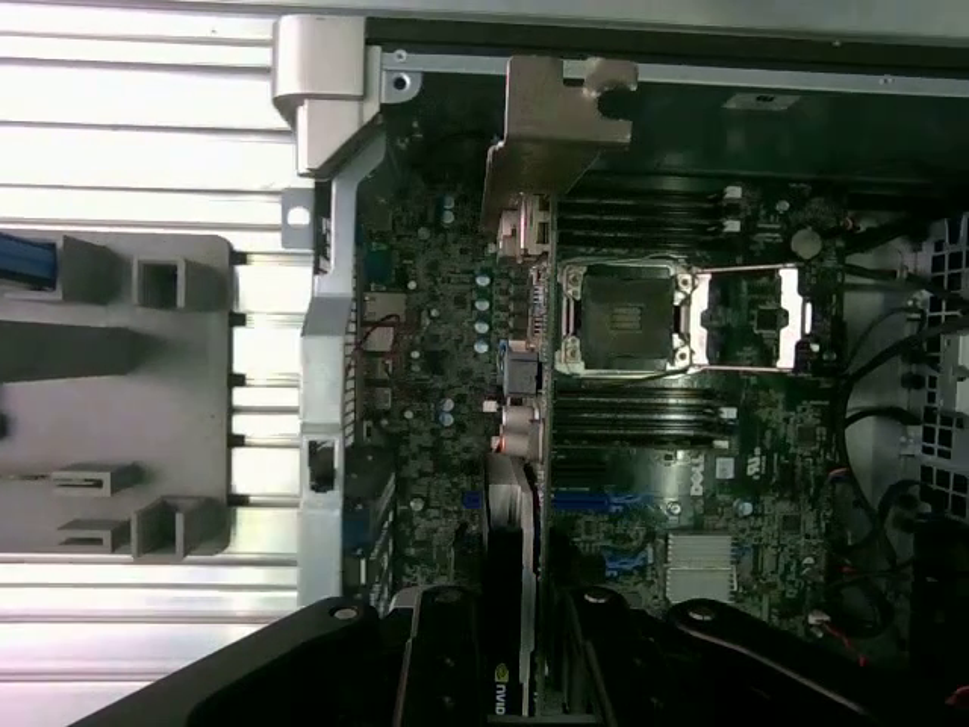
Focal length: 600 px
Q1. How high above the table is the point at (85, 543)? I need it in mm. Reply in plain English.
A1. It's 26mm up.

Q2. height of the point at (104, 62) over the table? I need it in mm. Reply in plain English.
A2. It's 0mm up.

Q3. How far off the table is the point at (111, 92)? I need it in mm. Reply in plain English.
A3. It's 0mm up.

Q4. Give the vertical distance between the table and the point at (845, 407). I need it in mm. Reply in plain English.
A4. It's 20mm up.

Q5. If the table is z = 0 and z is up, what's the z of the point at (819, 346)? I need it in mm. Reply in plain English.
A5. It's 15mm up.

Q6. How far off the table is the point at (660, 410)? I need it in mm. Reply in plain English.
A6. It's 16mm up.

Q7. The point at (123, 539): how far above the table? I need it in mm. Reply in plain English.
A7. It's 18mm up.

